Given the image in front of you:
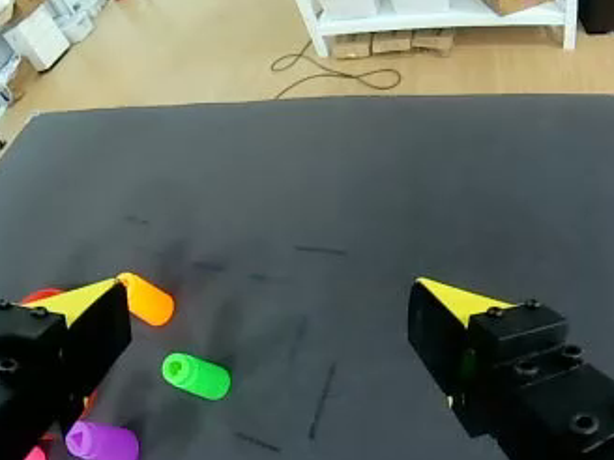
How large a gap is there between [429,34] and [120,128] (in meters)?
1.290

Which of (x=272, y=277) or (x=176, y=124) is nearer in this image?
(x=272, y=277)

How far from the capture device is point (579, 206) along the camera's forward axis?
0.259 m

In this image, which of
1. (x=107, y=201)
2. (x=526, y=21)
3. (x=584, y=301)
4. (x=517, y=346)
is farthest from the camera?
(x=526, y=21)

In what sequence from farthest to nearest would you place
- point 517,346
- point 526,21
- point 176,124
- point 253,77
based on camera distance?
point 253,77 → point 526,21 → point 176,124 → point 517,346

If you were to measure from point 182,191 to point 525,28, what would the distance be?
1.551 m

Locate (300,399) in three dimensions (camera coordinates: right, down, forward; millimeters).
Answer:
(-3, 123, 267)

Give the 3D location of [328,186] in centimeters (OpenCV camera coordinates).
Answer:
(1.9, -4.0, 35.7)

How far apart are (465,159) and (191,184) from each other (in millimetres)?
280

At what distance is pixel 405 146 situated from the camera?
348 millimetres

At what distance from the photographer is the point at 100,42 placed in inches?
114.53

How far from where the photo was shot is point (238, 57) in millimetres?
1872

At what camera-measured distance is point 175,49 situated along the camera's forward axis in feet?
7.228

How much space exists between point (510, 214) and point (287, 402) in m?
0.216

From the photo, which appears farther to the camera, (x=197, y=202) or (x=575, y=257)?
(x=197, y=202)

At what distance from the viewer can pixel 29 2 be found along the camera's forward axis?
280.0cm

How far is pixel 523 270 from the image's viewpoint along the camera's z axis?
0.257 meters

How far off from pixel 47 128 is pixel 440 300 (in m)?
0.803

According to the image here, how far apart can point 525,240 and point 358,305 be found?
5.28 inches

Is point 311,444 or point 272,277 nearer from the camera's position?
point 311,444

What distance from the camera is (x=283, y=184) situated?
1.234 ft

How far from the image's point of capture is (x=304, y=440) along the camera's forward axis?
0.821 feet

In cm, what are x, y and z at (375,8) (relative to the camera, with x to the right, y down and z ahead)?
(28.2, -85.4, 135.9)
